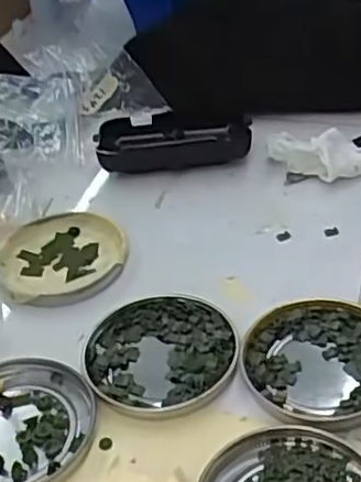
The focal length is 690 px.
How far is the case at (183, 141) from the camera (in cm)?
51.7
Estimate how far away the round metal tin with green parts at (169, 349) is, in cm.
36.1
